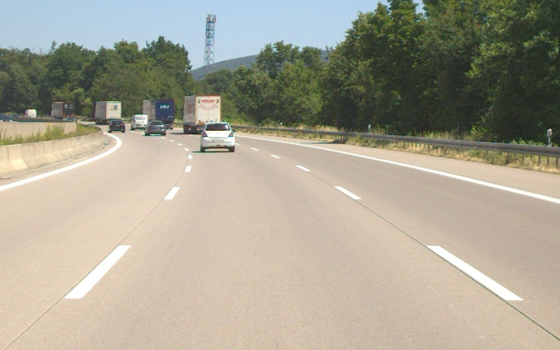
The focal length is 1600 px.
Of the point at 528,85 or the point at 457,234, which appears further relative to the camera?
the point at 528,85

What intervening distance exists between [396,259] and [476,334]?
6.27m

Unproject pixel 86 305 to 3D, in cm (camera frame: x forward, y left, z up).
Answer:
(1325, 160, -107)

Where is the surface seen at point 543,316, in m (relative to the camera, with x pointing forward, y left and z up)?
(12.62, -2.08, -1.10)

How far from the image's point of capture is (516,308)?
1308 centimetres

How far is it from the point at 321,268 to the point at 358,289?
218 centimetres

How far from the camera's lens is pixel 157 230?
72.9 feet

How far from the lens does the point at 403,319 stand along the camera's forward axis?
12.3 meters

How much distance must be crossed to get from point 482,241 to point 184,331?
923 cm

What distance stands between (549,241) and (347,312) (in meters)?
8.00

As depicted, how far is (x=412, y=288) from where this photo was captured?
14.8 meters

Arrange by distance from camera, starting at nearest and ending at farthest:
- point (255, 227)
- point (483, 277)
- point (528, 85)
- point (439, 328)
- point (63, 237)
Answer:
point (439, 328) → point (483, 277) → point (63, 237) → point (255, 227) → point (528, 85)

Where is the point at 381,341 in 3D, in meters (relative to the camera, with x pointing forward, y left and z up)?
(11.14, -0.70, -1.15)

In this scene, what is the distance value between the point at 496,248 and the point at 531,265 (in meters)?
2.57

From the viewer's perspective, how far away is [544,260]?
17.6 meters

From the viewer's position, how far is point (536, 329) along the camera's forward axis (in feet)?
38.8

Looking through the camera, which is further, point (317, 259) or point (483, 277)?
point (317, 259)

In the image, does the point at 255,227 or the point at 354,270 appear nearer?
the point at 354,270

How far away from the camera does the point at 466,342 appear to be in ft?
36.4

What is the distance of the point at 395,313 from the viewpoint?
12771 millimetres

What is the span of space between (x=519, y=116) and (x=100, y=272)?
62.1m

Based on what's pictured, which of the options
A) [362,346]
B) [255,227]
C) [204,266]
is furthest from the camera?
[255,227]

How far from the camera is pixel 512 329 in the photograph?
11.8 metres
